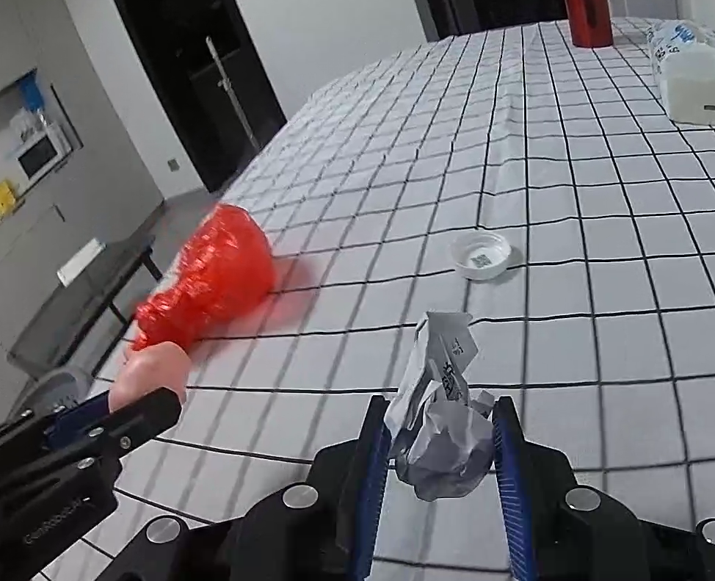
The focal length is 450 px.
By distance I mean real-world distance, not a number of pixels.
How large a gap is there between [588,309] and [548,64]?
51.2 cm

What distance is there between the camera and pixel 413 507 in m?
0.19

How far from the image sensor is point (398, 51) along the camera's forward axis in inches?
80.60

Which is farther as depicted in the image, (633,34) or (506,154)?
(633,34)

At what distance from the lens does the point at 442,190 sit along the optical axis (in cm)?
38.2

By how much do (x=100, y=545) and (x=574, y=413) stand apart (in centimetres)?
31.0

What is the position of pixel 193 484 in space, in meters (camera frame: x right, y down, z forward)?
(-0.106, 0.116, 0.249)

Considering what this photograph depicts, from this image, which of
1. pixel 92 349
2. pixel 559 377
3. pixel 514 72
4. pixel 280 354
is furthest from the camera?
pixel 92 349

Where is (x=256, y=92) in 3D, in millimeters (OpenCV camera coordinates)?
(-637, -1164, 2464)

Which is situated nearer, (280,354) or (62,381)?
(280,354)

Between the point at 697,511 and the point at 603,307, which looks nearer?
the point at 697,511

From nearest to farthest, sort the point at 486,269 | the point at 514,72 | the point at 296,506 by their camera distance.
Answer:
the point at 296,506, the point at 486,269, the point at 514,72

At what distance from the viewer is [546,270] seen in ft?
0.87

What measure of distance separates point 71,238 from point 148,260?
4.604 ft

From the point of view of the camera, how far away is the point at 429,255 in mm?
320

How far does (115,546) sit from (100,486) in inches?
6.73

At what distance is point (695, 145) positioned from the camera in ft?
1.00

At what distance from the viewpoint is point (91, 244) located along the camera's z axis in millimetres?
1826

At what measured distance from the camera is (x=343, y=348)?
0.935ft

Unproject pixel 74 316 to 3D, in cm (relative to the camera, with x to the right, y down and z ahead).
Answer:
(-103.2, 7.9, 139.5)

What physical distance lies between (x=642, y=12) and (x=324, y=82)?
1.63 meters

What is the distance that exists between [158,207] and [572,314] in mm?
3379

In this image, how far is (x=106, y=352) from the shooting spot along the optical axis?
197.6cm
